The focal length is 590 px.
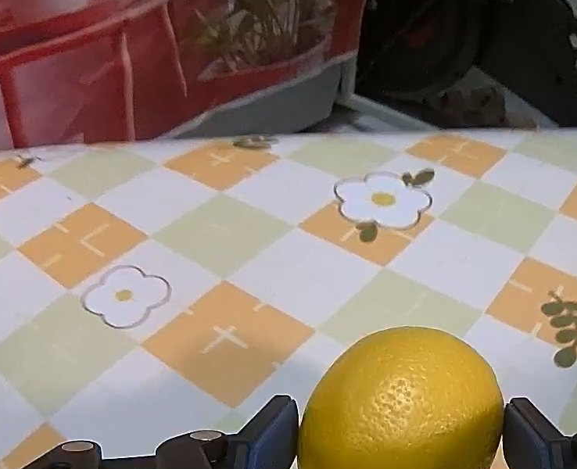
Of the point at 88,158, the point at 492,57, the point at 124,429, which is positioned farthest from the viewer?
the point at 492,57

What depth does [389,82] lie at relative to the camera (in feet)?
4.469

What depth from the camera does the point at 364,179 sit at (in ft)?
1.183

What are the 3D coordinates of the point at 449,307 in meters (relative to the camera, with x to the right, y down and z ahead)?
(0.077, 0.035, 0.271)

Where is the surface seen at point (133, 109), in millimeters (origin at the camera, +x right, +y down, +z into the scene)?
(-251, -197, 898)

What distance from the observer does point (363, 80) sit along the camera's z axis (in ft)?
4.580

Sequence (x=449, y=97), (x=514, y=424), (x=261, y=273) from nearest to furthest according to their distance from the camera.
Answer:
(x=514, y=424) < (x=261, y=273) < (x=449, y=97)

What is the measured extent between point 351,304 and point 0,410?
6.69 inches

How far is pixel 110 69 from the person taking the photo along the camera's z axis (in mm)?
827

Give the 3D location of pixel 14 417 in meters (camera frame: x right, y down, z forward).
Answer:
(-0.120, 0.074, 0.221)

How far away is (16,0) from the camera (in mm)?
659

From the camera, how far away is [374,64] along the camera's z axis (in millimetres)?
1361

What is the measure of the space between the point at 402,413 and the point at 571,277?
8.35 inches

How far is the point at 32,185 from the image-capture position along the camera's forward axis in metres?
0.358

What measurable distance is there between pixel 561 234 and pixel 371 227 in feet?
0.372

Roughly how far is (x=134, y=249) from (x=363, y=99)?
114.1 centimetres

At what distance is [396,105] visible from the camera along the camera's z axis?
138.3 cm

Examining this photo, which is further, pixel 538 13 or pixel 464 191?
pixel 538 13

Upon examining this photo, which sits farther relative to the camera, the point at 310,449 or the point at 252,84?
the point at 252,84

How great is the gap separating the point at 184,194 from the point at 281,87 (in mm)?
844

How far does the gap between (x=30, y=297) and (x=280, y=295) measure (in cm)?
12.9

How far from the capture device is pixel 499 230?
31.9 centimetres

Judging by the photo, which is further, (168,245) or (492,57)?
(492,57)
